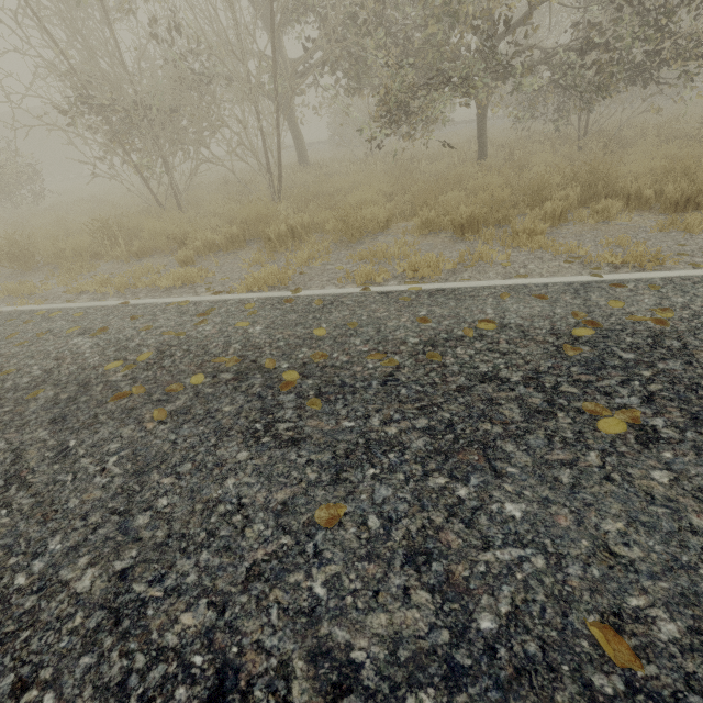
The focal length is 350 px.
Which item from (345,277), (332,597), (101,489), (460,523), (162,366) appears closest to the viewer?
(332,597)

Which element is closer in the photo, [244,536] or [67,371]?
[244,536]

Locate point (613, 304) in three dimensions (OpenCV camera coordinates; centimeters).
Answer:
(213, -38, 286)

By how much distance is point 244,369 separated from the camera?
2707 millimetres

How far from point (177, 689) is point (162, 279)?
196 inches

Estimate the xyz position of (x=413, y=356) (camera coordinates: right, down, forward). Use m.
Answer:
(0.46, 0.04, 2.58)

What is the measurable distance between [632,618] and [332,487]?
3.82 feet

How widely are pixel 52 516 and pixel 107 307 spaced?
341 centimetres

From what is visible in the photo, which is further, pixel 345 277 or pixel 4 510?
pixel 345 277

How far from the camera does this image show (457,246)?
17.0 ft

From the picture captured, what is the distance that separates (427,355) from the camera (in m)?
2.54

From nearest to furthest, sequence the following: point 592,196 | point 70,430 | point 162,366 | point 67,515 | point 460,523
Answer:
1. point 460,523
2. point 67,515
3. point 70,430
4. point 162,366
5. point 592,196

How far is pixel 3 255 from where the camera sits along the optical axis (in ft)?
22.9

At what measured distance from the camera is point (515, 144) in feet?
36.2

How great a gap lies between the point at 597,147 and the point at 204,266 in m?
10.5

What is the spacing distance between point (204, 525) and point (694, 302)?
3760 mm

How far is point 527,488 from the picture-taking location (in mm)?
1566

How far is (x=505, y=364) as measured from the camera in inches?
93.1

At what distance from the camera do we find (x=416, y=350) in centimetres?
264

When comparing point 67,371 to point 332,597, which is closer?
point 332,597

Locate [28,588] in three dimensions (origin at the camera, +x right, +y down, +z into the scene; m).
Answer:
(-1.35, 0.99, 1.47)

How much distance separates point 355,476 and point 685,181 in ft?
21.4

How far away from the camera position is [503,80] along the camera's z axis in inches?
312
